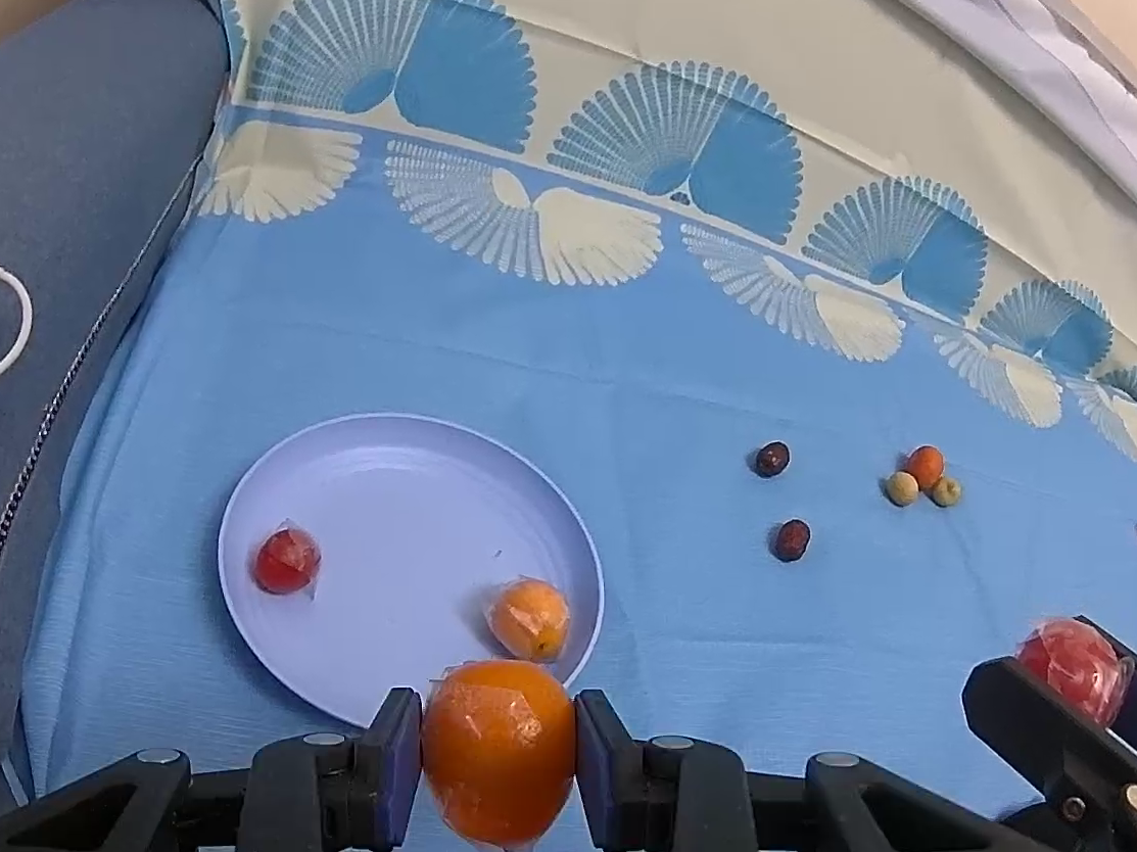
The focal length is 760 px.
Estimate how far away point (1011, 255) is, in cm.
75.6
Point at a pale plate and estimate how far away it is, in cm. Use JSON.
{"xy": [412, 494], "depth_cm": 42.8}
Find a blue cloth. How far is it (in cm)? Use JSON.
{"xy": [728, 372], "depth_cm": 60.6}
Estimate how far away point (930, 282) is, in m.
0.79
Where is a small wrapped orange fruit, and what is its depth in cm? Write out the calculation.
Pixel: (529, 619)
Edge pixels: (486, 610), (569, 628)
Size in the image = sqrt((569 - 486)^2 + (628 - 610)^2) = 85 px
Real size ≈ 4.2 cm
Distance = focal length * real size / size in the image = 760 * 4.2 / 85 = 37.6 cm
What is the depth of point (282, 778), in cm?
8.9
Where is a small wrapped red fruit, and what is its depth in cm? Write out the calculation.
Pixel: (286, 561)
Edge pixels: (260, 589), (311, 537)
Size in the image = sqrt((311 - 260)^2 + (589 - 537)^2) = 73 px
Real size ≈ 3.6 cm
Distance = focal length * real size / size in the image = 760 * 3.6 / 73 = 37.5 cm
